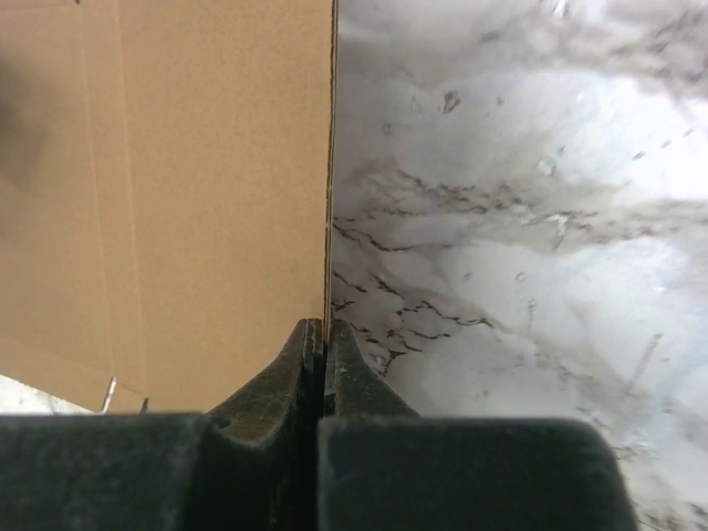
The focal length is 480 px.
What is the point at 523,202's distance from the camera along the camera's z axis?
0.555 feet

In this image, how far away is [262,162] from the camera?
17.4 cm

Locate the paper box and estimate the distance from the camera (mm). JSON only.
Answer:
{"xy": [152, 166], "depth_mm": 205}

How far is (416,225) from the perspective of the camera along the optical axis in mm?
186

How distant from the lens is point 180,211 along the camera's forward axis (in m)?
0.20

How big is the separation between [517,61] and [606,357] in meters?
0.11

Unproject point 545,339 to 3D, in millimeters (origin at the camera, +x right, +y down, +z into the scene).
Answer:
(69, 26, 172)

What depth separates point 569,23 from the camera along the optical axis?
156mm

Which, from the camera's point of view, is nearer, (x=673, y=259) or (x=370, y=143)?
(x=673, y=259)

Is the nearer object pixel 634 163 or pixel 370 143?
pixel 634 163

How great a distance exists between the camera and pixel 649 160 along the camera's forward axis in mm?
152

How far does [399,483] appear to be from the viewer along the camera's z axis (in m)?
0.03

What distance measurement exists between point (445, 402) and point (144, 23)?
197 millimetres

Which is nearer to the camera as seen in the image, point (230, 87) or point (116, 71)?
point (230, 87)

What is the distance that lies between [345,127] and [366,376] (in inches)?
4.86

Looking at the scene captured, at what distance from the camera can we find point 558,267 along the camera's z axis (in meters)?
0.17

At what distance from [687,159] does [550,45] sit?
5.6cm

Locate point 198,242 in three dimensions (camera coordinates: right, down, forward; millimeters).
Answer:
(-64, -9, 197)
